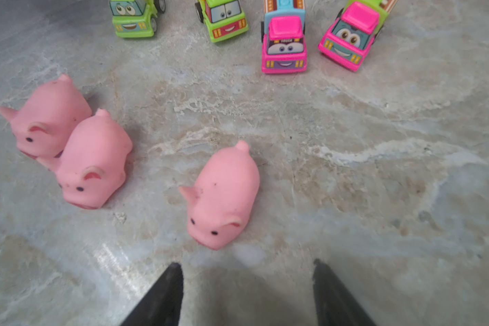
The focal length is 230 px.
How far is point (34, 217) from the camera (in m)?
0.13
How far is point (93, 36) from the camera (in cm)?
19.0
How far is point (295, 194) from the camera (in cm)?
12.8
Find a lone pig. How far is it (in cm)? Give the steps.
Position in the image: (221, 195)
Edge pixels: (187, 230), (256, 166)
Size in the image = √((256 − 187)² + (230 − 166)²) = 94 px
Actual size ≈ 4.3 cm
Distance = focal length × actual size ÷ size in the image = 230 × 4.3 ÷ 94 = 10.5 cm
